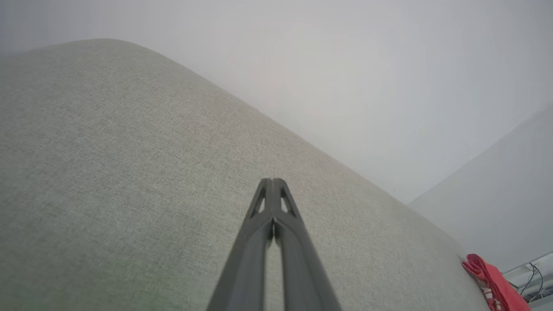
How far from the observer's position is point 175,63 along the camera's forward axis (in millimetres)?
429

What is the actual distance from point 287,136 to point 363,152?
38.7 cm

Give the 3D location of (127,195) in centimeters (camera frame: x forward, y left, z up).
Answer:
(17.2, 12.2, -3.8)

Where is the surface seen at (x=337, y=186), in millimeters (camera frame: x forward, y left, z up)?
(366, -107, -64)

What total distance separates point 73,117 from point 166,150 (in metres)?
0.091

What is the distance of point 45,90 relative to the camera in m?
0.206

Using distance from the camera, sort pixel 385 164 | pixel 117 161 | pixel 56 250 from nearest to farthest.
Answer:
1. pixel 56 250
2. pixel 117 161
3. pixel 385 164

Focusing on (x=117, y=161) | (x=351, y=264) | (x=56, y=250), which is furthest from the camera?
(x=351, y=264)

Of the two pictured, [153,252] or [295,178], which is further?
[295,178]

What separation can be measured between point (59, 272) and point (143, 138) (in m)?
0.135

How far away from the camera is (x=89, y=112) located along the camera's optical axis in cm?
21.2

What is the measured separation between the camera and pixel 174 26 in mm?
526

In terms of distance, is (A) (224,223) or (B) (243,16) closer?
(A) (224,223)

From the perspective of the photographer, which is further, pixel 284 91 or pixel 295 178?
pixel 284 91

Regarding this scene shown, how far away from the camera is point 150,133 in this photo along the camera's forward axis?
23.3 centimetres

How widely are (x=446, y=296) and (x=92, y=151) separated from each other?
0.505 metres

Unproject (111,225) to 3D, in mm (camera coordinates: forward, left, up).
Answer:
(152, 121, -56)

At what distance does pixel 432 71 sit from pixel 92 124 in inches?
27.61

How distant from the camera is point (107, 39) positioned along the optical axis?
0.366m

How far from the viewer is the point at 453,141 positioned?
65.3 cm

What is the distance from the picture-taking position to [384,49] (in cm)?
52.1

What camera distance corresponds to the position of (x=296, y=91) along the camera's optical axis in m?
0.597

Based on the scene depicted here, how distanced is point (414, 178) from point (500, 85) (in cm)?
36.1
